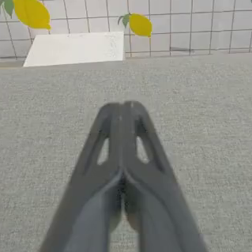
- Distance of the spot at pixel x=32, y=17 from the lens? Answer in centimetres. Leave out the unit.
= 92.4
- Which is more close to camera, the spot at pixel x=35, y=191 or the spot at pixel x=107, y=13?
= spot at pixel x=35, y=191
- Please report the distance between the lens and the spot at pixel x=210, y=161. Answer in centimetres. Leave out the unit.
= 30.1
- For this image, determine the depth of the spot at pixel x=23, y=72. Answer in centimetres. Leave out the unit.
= 43.3
